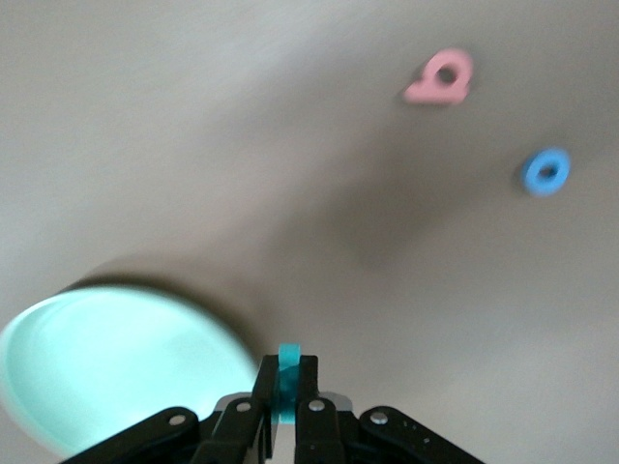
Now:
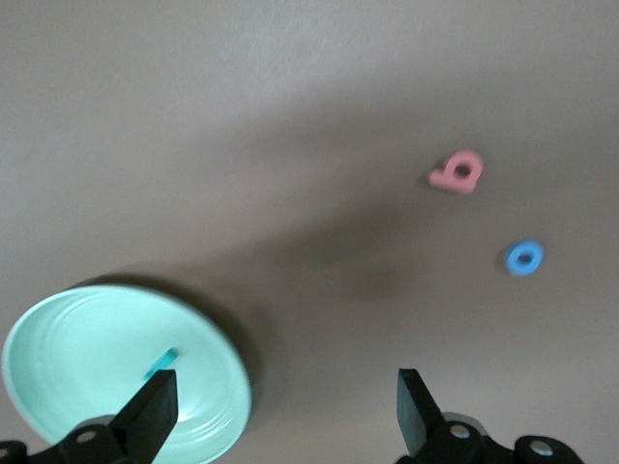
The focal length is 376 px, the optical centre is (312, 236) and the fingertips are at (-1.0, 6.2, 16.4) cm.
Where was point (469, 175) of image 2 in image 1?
[457, 79]
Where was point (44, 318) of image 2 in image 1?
[35, 327]
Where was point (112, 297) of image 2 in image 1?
[103, 299]
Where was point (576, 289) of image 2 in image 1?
out of view
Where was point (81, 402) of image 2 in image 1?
[90, 413]
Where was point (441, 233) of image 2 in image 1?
[437, 160]
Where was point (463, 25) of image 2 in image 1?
out of view
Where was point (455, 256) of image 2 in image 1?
[460, 186]
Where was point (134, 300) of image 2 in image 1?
[127, 301]
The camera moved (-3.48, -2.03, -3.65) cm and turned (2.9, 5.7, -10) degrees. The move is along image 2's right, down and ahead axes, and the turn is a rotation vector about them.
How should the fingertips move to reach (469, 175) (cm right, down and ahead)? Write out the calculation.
Match in image 1: (457, 79)
Lens distortion: small
With the camera's turn undone = (457, 79) rotated by (-2.9, -5.7, 10) degrees = (435, 129)
Disparity in y = 129 - 175 = -46 px
Pixels from centre = 129 - 236 = -107 px
Depth = (focal length * move down - pixels from centre * move ahead) / disparity = (376 * (-2.03) - (-107) * (-3.65)) / (-46) = (-763.28 - 390.55) / (-46) = -1153.83 / (-46) = 25.1 cm
Right of the camera = (x - centre x) * depth / focal length = (469 - 312) * 25.1 / 376 = 10.5 cm
Down from the camera = (y - centre y) * depth / focal length = (175 - 236) * 25.1 / 376 = -4.1 cm
From the fingertips = (right, down, depth) - fingertips = (10.5, -4.1, 25.1) - (-1.0, 6.2, 16.4) = (11.5, -10.3, 8.7) cm
Between the fingers? no
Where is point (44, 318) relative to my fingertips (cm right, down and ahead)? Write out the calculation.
Match in image 1: (35, 327)
Lens distortion: small
With the camera's turn undone = (35, 327) rotated by (-2.9, -5.7, 10) degrees = (-46, 298)
Disparity in x = -46 - 44 = -90 px
Pixels from centre = -46 - 312 = -358 px
Depth = (focal length * move right - pixels from centre * move ahead) / disparity = (376 * (-3.48) - (-358) * (-3.65)) / (-90) = (-1308.48 - 1306.7) / (-90) = -2615.18 / (-90) = 29.1 cm
Right of the camera ~ -21.0 cm
Down from the camera ~ 6.5 cm
From the fingertips = (right, down, depth) - fingertips = (-21.0, 6.5, 29.1) - (-1.0, 6.2, 16.4) = (-20.0, 0.3, 12.7) cm
Between the fingers? no
